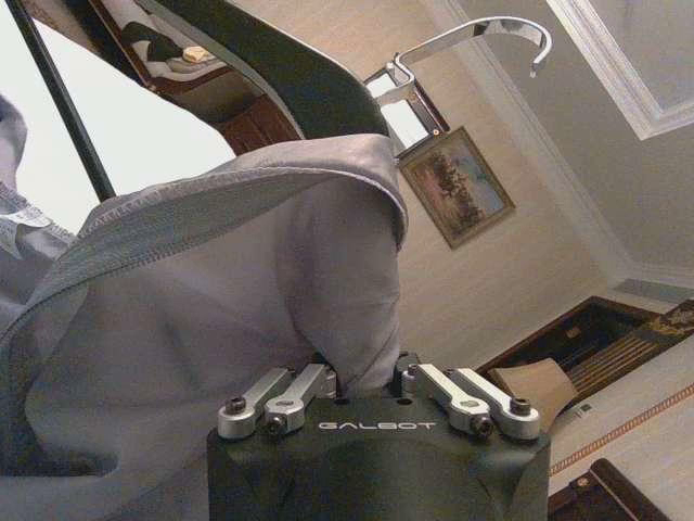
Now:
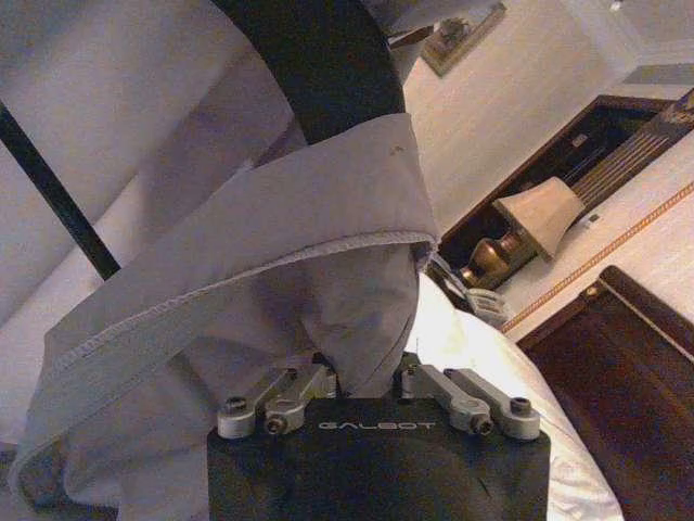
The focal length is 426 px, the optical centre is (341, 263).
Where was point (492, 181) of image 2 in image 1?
[490, 352]
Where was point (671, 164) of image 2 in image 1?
[660, 370]
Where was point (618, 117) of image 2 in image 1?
[609, 319]
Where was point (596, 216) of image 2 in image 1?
[588, 406]
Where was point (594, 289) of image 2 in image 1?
[585, 480]
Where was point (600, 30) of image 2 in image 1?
[594, 242]
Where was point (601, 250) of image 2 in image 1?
[593, 440]
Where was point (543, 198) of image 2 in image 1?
[538, 376]
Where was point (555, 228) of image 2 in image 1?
[548, 408]
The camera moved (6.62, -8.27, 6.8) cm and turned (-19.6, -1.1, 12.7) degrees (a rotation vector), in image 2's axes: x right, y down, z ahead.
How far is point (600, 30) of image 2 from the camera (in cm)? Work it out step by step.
Match in image 1: (594, 242)
Lens distortion: small
With the camera's turn undone = (594, 242) rotated by (19.6, 1.1, -12.7) degrees = (603, 21)
Disparity in y = 21 - 30 = -9 px, too small to triangulate
Estimated depth ≈ 301.7 cm
